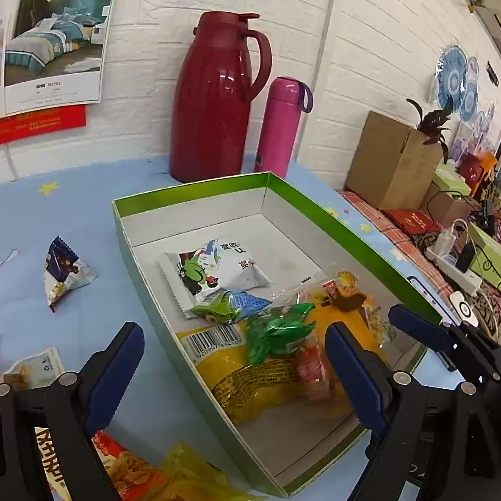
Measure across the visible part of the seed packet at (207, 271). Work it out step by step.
Real size ≈ 8.4 cm
Endpoints: (169, 284), (252, 256)
Size in the image = √((252 - 169)² + (284 - 256)²) = 88 px
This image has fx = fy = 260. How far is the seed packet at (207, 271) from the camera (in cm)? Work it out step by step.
Distance from the camera = focal length · real size / size in the image = 260 · 8.4 / 88 = 24.8 cm
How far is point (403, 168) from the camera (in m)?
0.560
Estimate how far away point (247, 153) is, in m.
0.560
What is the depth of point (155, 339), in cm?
21.4
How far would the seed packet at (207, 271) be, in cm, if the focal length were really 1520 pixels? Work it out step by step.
Distance from the camera = focal length · real size / size in the image = 1520 · 8.4 / 88 = 145.1 cm
